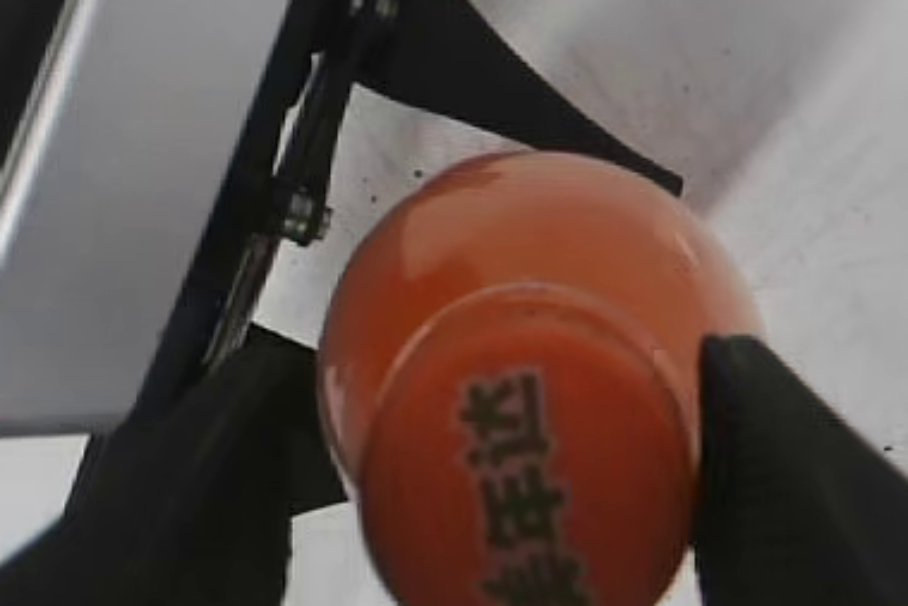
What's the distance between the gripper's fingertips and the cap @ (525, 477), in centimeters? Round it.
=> The fingertips are 2 cm from the cap @ (525, 477).
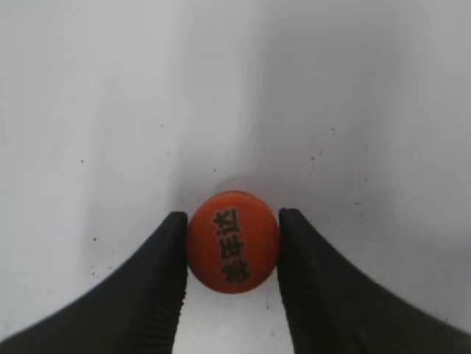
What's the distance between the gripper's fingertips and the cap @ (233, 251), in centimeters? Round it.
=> The fingertips are 2 cm from the cap @ (233, 251).
